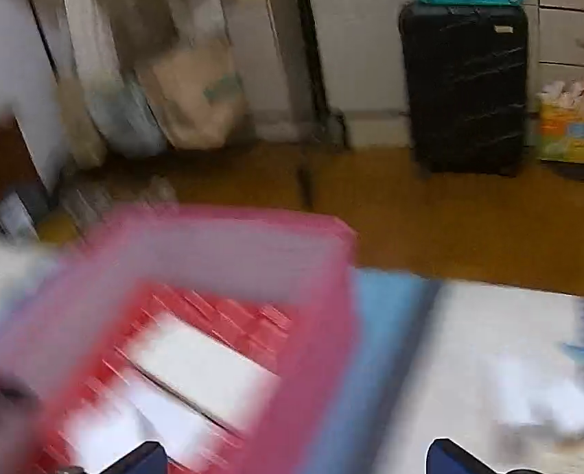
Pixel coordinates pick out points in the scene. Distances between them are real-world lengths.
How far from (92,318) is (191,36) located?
1407 mm

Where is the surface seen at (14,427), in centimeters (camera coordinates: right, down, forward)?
(-20.8, 13.2, 32.0)

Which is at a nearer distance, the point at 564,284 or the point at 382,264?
the point at 564,284

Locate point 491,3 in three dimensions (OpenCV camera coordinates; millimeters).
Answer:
(529, -660, 1224)

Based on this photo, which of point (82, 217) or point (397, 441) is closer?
point (397, 441)

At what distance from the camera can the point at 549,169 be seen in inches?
59.24

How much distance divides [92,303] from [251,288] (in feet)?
0.448

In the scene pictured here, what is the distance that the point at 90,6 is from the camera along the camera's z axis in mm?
1201

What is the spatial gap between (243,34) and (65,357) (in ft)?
5.120

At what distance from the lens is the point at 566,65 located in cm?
141.3

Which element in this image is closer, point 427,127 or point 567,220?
point 567,220

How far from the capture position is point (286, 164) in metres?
1.748

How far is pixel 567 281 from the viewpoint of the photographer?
41.69 inches

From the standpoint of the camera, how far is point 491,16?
1.219 metres

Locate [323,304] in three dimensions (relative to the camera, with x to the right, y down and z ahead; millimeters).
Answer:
(20, 43, 327)

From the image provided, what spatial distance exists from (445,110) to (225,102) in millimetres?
671

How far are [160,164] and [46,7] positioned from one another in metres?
0.780

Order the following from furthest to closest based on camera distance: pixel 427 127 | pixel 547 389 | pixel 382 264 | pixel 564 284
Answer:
pixel 427 127 > pixel 382 264 > pixel 564 284 > pixel 547 389

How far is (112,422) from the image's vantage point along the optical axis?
13.05 inches

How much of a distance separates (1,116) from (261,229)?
1.141 meters

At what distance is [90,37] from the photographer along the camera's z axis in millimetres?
1233

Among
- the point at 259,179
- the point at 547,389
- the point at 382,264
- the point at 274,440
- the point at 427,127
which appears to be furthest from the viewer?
the point at 259,179

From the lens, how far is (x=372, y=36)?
60.02 inches
